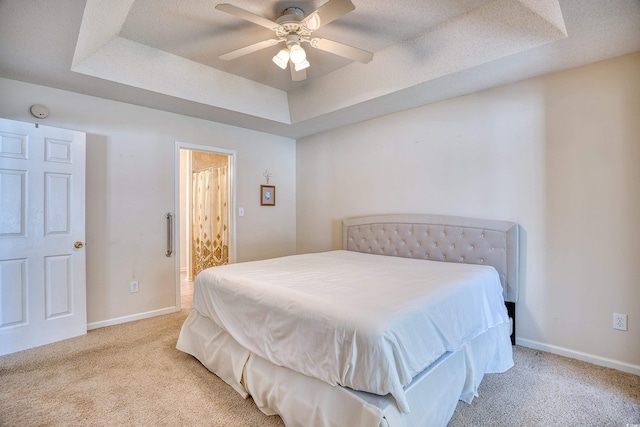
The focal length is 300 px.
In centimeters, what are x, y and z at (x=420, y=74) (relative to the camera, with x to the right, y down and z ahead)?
(88, -122, 265)

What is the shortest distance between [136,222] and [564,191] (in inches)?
161

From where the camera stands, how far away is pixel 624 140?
7.22ft

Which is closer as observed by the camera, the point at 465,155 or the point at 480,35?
the point at 480,35

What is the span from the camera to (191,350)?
2.36 metres

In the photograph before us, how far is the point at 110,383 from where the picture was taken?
2051 millimetres

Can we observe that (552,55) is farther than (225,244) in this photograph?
No

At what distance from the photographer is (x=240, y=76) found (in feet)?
11.0

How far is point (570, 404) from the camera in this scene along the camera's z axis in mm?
1810

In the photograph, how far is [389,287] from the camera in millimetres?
1836

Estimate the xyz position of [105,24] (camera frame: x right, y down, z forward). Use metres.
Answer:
(-1.55, -1.36, 2.17)

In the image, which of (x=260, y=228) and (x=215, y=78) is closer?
(x=215, y=78)

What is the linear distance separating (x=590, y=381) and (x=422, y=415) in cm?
154

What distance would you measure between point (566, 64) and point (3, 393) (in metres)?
4.59

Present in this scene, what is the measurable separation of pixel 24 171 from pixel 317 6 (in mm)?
2743

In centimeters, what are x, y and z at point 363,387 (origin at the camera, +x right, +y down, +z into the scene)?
(18, 74, 128)

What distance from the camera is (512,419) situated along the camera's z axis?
1.68 metres

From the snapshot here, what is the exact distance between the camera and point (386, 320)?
1.35 metres

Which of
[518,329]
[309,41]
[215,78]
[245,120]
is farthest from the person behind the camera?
[245,120]

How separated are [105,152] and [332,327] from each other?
9.95 feet

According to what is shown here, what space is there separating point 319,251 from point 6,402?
10.7 feet

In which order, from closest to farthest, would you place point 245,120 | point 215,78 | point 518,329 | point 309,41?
point 309,41 < point 518,329 < point 215,78 < point 245,120

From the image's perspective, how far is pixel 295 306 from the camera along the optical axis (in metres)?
1.61
